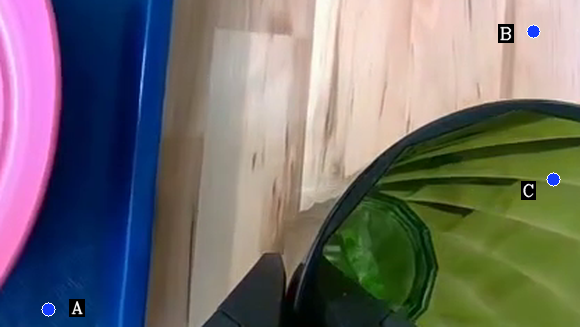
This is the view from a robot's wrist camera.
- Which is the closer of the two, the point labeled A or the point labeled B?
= point labeled A
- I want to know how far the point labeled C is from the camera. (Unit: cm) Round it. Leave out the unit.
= 13
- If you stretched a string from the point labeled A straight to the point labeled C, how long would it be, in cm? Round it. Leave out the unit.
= 19
